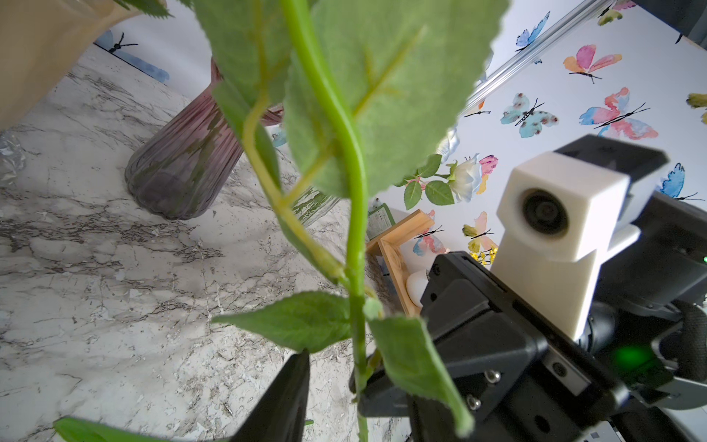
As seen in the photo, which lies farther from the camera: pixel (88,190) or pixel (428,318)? pixel (88,190)
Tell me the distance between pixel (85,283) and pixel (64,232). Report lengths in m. approximately 0.054 meters
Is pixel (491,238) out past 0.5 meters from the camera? yes
